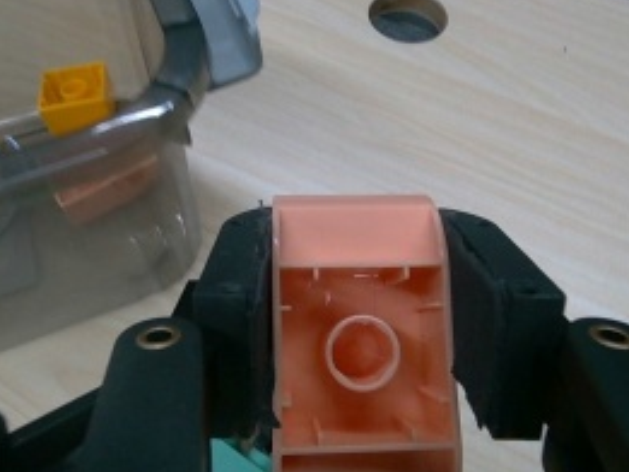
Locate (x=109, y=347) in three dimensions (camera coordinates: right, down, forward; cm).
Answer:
(-8.9, 4.9, 22.8)

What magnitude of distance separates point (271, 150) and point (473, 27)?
0.156 meters

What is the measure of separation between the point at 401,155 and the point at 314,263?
0.646ft

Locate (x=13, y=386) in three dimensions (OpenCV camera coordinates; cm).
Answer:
(-12.7, 6.3, 22.0)

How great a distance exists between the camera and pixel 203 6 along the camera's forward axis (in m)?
0.164

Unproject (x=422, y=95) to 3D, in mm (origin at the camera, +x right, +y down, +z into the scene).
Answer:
(62, -81, 297)

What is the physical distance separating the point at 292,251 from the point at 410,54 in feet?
0.830

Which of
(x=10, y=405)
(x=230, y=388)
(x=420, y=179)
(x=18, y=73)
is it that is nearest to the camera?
(x=230, y=388)

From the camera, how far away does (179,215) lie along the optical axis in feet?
0.638

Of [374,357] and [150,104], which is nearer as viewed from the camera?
[374,357]

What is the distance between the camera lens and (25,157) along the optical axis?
0.384ft

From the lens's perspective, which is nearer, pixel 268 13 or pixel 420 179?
pixel 420 179

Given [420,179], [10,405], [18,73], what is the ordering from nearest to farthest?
1. [10,405]
2. [420,179]
3. [18,73]

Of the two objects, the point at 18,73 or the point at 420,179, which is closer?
the point at 420,179

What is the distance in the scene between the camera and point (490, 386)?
7.6 cm

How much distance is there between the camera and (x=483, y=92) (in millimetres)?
298

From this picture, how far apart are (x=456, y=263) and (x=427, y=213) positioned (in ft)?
0.039

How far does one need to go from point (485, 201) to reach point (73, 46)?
0.253 m

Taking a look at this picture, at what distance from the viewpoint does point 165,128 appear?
0.125 meters

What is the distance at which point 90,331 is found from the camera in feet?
0.761

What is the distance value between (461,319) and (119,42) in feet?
0.971

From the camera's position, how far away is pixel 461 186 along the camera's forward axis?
269 millimetres

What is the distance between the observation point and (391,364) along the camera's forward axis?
0.293 feet
